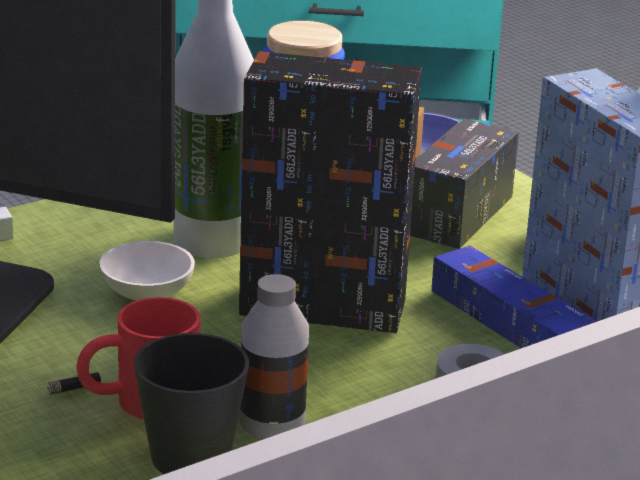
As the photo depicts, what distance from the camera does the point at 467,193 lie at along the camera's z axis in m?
1.72

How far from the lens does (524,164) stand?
395.2 cm

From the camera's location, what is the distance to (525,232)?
1.78m

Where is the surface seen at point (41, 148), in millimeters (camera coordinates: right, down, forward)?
(-234, -77, 1482)

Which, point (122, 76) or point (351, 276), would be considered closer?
point (122, 76)

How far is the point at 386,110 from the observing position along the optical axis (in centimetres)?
149.0

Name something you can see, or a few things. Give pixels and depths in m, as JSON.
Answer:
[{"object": "battery", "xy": [69, 384], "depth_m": 1.474}]

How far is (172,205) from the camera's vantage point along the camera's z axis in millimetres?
1469

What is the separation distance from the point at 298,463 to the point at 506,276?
615 millimetres

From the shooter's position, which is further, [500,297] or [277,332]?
[500,297]

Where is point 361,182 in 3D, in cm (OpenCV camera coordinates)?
(3.6, -5.0, 152.4)

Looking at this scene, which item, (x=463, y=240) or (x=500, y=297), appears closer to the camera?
(x=500, y=297)

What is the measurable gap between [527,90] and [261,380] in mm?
3028

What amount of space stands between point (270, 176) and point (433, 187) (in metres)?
0.24

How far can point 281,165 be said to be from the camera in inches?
60.20

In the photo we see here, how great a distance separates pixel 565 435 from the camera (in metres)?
1.17

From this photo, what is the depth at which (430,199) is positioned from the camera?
1730 mm

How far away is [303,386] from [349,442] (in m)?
0.37
